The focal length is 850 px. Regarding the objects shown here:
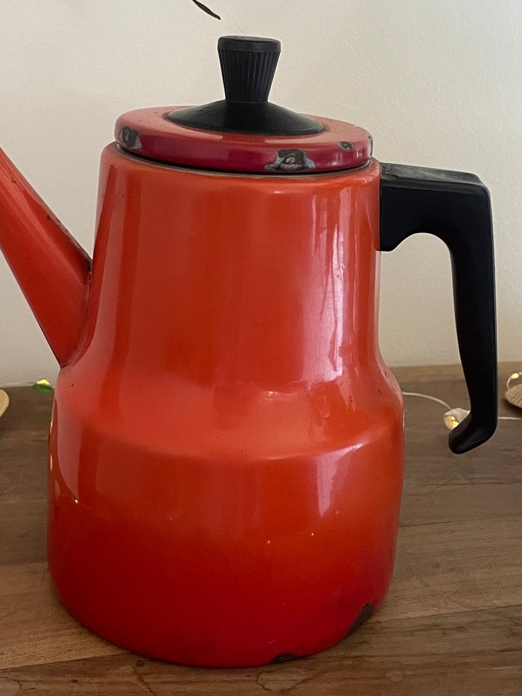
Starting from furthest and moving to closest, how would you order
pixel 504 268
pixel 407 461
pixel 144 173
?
pixel 504 268 → pixel 407 461 → pixel 144 173

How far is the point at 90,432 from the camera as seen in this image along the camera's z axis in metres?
0.37

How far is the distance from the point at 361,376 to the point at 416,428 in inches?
9.1

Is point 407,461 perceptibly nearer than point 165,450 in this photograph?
No

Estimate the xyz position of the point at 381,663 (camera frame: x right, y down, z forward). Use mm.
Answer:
(55, 143, 395)

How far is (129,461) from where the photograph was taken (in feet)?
1.20

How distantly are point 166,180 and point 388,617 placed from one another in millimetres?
238

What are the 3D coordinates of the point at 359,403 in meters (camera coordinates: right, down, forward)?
(0.04, 0.03, 0.39)

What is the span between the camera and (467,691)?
14.9 inches

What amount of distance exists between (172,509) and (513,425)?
0.34m

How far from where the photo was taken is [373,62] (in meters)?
0.64

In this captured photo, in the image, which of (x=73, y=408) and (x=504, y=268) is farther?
(x=504, y=268)

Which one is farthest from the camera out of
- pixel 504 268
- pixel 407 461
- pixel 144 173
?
pixel 504 268

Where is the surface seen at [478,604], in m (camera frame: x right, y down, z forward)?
(0.11, 0.13, 0.44)

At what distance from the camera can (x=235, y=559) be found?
365 millimetres

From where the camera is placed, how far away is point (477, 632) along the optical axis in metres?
0.42

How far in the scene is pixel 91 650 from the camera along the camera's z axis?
39cm

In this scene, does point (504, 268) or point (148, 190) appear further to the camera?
point (504, 268)

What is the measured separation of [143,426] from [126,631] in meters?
0.10

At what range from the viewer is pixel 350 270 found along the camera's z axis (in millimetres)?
377

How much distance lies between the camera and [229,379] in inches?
14.2

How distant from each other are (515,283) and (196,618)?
0.48 m

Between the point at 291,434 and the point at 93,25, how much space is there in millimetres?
360
